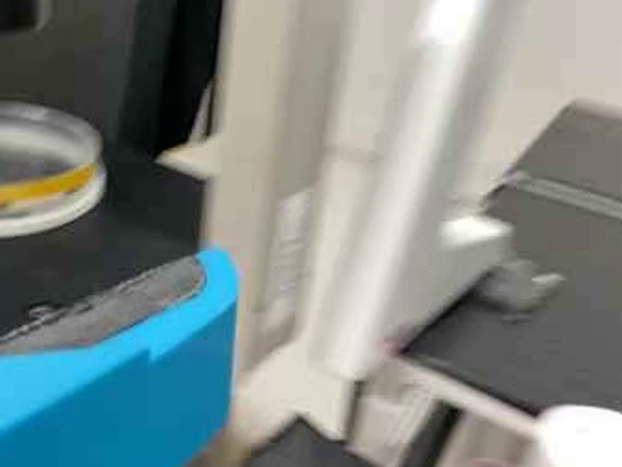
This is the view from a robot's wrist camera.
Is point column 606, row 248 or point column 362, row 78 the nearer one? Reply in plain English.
Between point column 362, row 78 and point column 606, row 248, the nearer to the camera turns out to be point column 606, row 248.

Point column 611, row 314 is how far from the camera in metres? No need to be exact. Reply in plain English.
Point column 611, row 314 is at a depth of 0.41 m.

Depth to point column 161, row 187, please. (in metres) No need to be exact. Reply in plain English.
The range from the camera to point column 161, row 187 is 0.38 m.

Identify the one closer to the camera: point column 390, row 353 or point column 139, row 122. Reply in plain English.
Comparing point column 390, row 353 and point column 139, row 122, the smaller distance from the camera belongs to point column 390, row 353.

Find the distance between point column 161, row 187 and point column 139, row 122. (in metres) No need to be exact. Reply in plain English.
Point column 161, row 187 and point column 139, row 122 sit about 1.00 m from each other.

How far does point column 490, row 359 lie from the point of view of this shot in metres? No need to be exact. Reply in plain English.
From where the picture was taken, point column 490, row 359 is about 0.35 m away.

